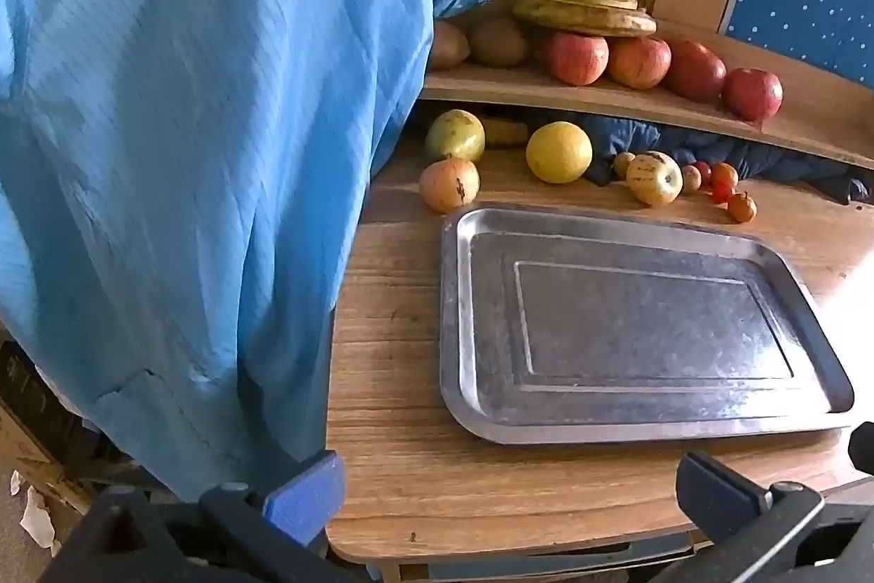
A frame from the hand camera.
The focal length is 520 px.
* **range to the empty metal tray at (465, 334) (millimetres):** 316
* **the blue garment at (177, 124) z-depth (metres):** 0.214
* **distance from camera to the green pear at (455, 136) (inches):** 16.2
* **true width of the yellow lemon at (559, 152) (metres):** 0.059
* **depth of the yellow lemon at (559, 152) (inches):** 16.9
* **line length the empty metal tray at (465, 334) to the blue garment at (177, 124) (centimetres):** 20.8
